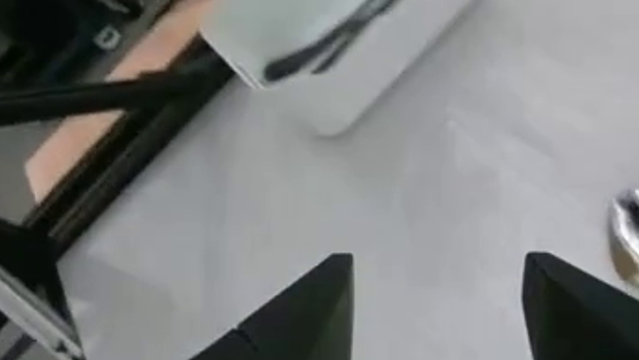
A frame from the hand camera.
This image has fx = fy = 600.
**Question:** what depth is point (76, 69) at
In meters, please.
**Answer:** 2.630 meters

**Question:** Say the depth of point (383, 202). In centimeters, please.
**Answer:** 41.1 centimeters

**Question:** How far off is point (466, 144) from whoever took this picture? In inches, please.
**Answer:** 15.5 inches

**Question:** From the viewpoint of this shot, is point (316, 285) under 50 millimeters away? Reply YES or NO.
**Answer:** NO

